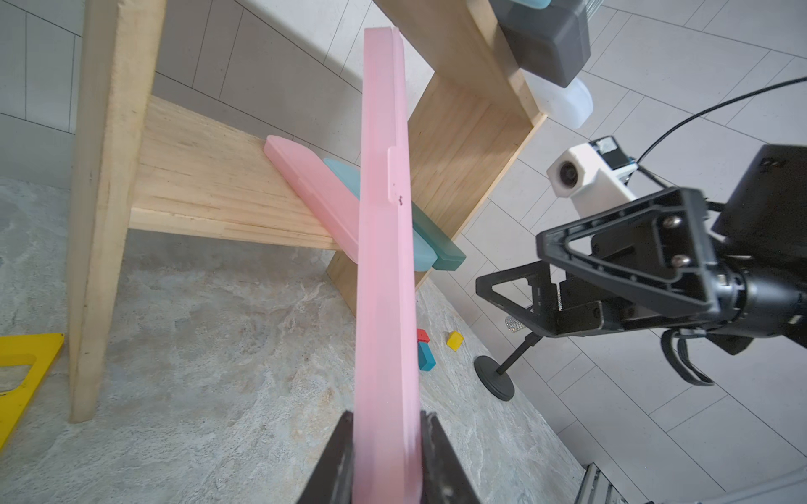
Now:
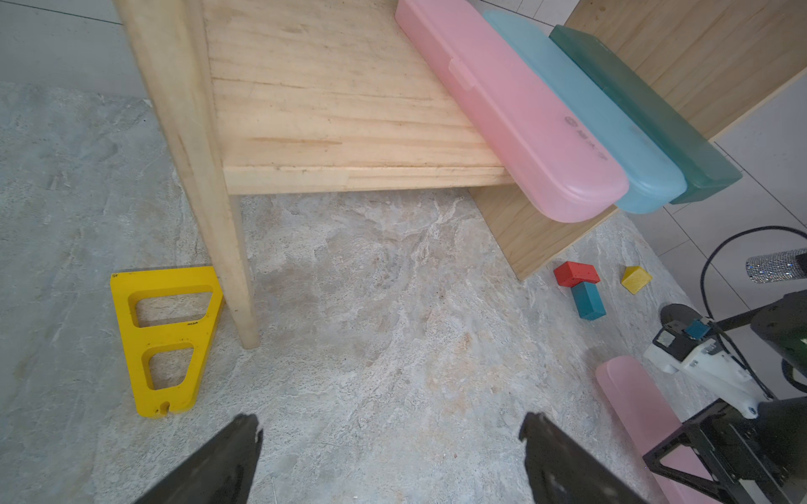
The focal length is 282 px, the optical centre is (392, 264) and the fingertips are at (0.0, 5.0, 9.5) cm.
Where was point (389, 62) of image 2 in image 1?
[257, 173]
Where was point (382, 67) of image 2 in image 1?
[251, 175]
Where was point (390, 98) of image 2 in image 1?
[256, 191]
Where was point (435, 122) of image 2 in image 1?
[287, 209]
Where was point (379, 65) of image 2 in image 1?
[249, 173]
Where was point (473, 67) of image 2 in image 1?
[311, 183]
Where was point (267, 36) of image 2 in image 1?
[165, 143]
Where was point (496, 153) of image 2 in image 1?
[327, 229]
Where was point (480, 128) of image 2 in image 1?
[317, 216]
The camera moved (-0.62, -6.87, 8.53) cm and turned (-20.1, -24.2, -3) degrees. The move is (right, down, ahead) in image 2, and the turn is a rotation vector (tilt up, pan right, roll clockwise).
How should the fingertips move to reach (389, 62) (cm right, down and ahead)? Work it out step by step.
Match in image 1: (257, 173)
Lens distortion: small
Corrected for the turn = (257, 173) rotated by (20.1, 24.2, 3) degrees = (382, 57)
Disparity in x = 382 - 389 = -7 px, too small to triangulate
Depth ≈ 18.8 cm
Right of the camera ≈ -0.2 cm
Down from the camera ≈ -12.6 cm
From the fingertips = (right, down, depth) - fingertips = (-0.2, -12.6, 18.8) - (0.0, 5.0, 9.5) = (-0.2, -17.6, 9.3) cm
If I closed now, would that point be between the fingertips? no
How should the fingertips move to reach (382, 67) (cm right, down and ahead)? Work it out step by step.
Match in image 1: (251, 175)
Lens distortion: small
Corrected for the turn = (251, 175) rotated by (20.1, 24.2, 3) degrees = (376, 60)
Disparity in y = 60 - 67 = -7 px, too small to triangulate
Depth ≈ 18.2 cm
Right of the camera ≈ -0.6 cm
Down from the camera ≈ -11.9 cm
From the fingertips = (right, down, depth) - fingertips = (-0.6, -11.9, 18.2) - (0.0, 5.0, 9.5) = (-0.6, -16.9, 8.7) cm
If I closed now, would that point be between the fingertips? no
